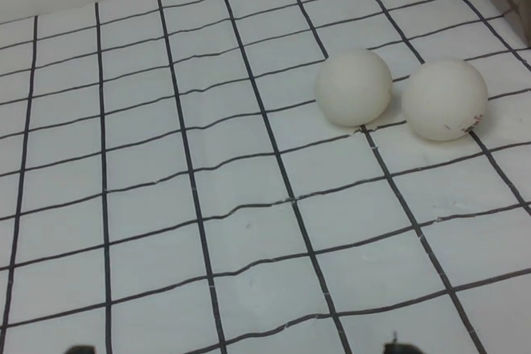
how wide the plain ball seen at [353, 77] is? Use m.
0.040 meters
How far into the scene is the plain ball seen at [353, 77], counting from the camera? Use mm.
373 millimeters
